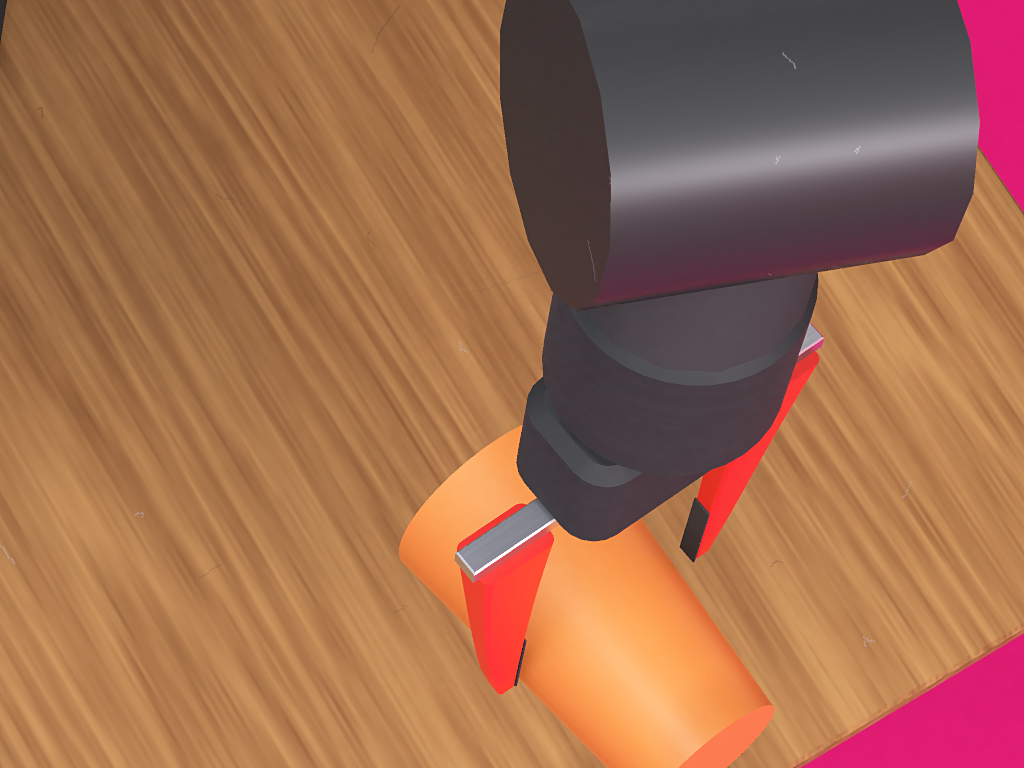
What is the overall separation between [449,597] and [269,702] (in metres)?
0.139

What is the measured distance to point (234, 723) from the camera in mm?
1061

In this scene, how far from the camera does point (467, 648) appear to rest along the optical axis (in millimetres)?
1087

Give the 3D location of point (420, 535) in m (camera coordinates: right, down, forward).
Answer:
(-0.028, 0.047, 0.947)

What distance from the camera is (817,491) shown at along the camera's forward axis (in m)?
1.135

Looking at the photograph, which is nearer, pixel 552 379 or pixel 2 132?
pixel 552 379

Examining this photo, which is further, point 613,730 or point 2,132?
point 2,132

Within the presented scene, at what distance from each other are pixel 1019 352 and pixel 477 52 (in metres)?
0.238

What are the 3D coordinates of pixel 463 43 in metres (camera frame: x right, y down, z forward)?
(-0.019, -0.131, 1.172)

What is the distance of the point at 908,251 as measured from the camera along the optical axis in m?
0.701

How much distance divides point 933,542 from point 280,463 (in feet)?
0.804

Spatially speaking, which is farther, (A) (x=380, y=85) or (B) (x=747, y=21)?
(A) (x=380, y=85)

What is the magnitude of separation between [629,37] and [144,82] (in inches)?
20.19

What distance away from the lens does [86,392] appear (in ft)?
3.585

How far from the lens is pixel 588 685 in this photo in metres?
0.924

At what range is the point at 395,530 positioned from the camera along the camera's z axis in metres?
1.097

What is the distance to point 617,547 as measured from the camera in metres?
0.934

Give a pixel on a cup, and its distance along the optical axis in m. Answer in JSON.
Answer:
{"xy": [602, 630], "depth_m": 0.923}
